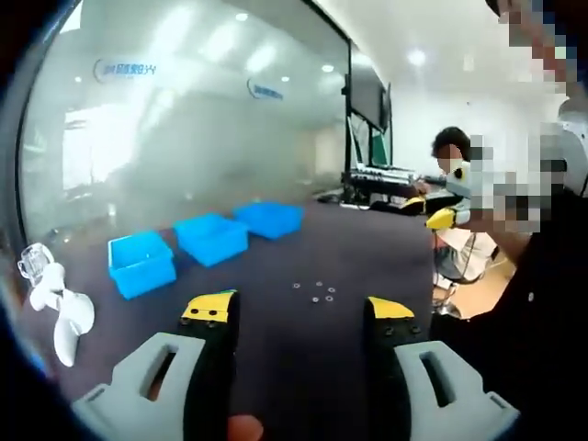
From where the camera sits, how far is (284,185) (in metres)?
1.018

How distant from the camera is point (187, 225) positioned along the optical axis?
16.18 inches

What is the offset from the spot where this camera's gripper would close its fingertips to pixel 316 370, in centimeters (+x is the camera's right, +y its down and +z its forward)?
(1.8, 9.8, 1.5)

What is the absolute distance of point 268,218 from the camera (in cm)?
45.1

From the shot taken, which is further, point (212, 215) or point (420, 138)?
point (420, 138)

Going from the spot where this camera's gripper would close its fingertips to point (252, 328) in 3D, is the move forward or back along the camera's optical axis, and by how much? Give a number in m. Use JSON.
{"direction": "forward", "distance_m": 0.068}

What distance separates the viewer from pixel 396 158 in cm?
340.8

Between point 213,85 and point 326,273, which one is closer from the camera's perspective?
point 326,273

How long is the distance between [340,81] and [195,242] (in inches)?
65.49

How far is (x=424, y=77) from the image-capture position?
2181 millimetres

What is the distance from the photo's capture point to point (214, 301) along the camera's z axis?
0.087 metres

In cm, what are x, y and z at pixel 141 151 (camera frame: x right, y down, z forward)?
(-47.6, -18.5, 42.0)

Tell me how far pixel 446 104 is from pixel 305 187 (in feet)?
10.440

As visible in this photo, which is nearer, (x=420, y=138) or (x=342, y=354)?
(x=342, y=354)

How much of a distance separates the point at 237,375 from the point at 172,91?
2.386ft

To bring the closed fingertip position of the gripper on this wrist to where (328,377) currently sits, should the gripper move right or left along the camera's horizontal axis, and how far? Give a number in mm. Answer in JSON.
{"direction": "right", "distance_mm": 29}

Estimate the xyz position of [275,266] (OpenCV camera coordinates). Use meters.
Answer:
(-0.043, 0.095, 0.335)

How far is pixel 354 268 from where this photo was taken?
0.327 meters

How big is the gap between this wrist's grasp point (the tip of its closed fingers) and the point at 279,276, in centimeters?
19.2

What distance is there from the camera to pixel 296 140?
40.58 inches

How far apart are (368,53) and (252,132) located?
2.177 m

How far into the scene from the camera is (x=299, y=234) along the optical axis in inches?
19.11

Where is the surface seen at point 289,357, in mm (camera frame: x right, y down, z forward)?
(-10, 144, 155)

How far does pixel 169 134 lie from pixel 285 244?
50.4cm

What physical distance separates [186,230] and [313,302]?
0.342m

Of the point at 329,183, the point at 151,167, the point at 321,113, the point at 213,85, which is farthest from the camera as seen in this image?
the point at 329,183

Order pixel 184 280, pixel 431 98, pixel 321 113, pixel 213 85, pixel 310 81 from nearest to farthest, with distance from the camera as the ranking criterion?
pixel 184 280 < pixel 213 85 < pixel 310 81 < pixel 321 113 < pixel 431 98
